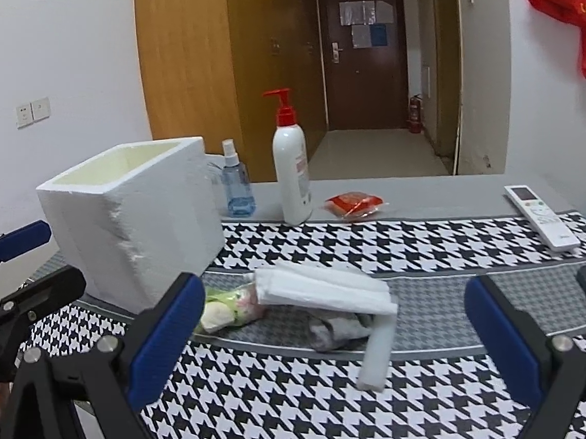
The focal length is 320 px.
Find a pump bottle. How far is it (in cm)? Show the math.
Pixel: (291, 175)
Endpoints: (273, 158), (307, 153)
Size in pixels = sqrt((307 - 273)^2 + (158 - 153)^2) = 34 px
Actual size: about 5.1 cm
Depth = focal length * actual size / size in pixels = 320 * 5.1 / 34 = 48.0 cm
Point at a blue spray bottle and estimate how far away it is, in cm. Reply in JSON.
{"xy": [236, 185], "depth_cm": 49.7}
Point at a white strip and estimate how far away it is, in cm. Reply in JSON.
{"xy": [377, 355], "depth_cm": 23.8}
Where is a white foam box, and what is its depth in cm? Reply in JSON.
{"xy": [133, 216], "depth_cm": 25.7}
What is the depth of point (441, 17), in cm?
235.5
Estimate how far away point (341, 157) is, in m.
3.051
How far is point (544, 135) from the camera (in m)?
1.204
